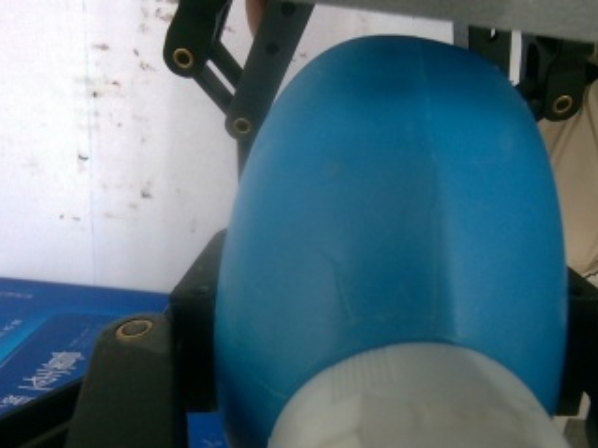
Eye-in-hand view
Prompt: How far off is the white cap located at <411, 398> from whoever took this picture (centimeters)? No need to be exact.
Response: About 5 cm.

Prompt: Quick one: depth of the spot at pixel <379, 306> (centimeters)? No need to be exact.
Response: About 6 cm.

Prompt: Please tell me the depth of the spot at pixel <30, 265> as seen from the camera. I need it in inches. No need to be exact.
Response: About 13 in.

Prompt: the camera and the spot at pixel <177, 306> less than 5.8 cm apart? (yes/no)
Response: No.

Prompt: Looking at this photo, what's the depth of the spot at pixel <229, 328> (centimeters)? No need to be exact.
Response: About 7 cm.

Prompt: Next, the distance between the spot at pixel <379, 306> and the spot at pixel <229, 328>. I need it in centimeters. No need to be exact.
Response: About 3 cm.

